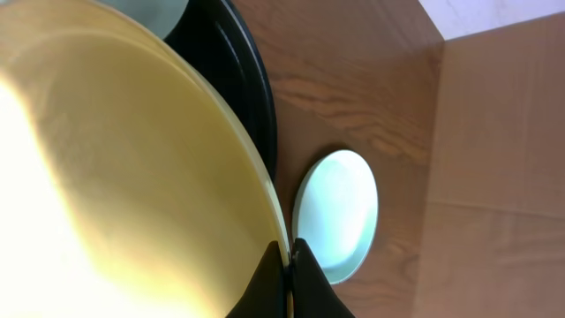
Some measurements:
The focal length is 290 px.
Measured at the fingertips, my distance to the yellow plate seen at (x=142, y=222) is 2.7 in.
